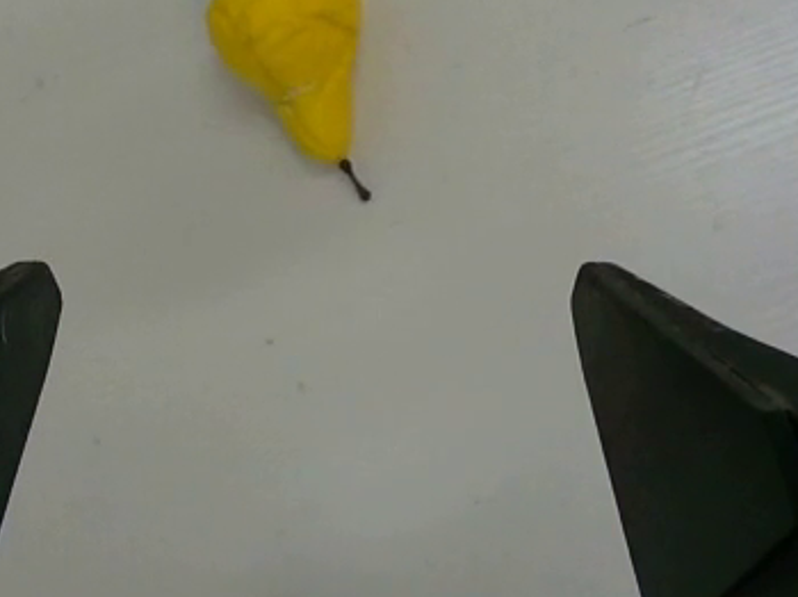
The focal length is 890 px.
Question: how much to nudge the hand left or right for the yellow pear
Say it as you would aloud.
Answer: Fifteen millimetres left.

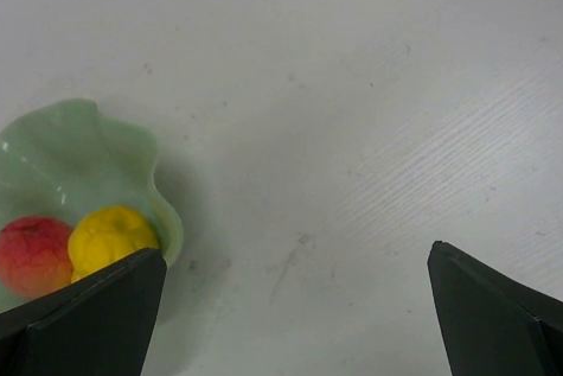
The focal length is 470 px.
Question: how much to nudge the hand left or right for the bowl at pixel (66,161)
Say it as you would aloud.
Answer: Two hundred four millimetres left.

